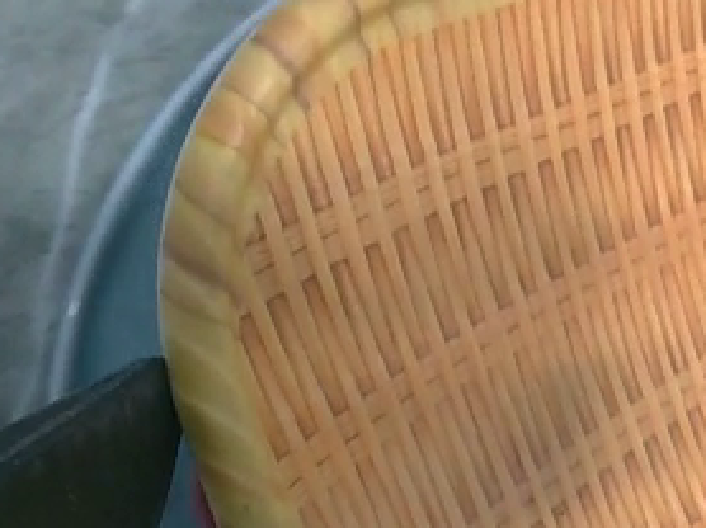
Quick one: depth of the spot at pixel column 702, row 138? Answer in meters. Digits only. 0.203
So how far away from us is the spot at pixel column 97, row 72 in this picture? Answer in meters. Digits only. 0.190
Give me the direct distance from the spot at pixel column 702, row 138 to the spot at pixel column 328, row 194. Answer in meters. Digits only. 0.088
